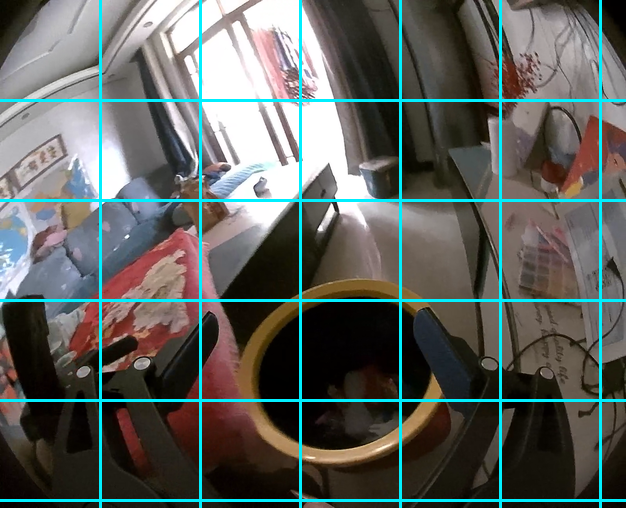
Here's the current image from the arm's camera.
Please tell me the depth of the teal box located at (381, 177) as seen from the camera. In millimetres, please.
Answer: 1582
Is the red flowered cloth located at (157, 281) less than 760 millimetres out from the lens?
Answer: Yes.
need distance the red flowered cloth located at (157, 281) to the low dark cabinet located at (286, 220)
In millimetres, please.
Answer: 593
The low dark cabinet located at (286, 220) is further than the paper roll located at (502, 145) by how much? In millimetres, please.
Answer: 424
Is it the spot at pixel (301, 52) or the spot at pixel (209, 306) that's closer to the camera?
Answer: spot at pixel (209, 306)
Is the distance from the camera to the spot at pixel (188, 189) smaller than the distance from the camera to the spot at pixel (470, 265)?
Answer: No.
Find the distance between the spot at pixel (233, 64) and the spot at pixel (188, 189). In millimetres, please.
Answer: 1917
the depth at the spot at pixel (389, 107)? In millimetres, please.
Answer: 1523
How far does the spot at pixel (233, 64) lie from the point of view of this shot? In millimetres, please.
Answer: 1914
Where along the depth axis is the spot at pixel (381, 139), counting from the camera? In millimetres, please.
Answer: 1684
